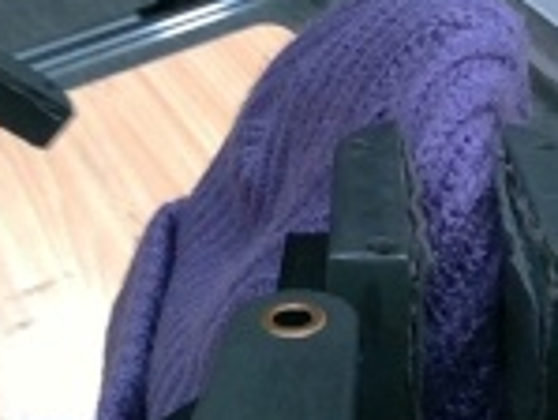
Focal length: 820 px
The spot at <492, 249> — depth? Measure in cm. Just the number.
9.2
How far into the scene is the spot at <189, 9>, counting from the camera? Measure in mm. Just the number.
1606
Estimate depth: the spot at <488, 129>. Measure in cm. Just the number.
10.3
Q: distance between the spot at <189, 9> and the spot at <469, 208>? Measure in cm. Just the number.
157.5
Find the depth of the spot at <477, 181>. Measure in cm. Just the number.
9.5
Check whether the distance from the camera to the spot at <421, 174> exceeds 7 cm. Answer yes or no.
Yes.
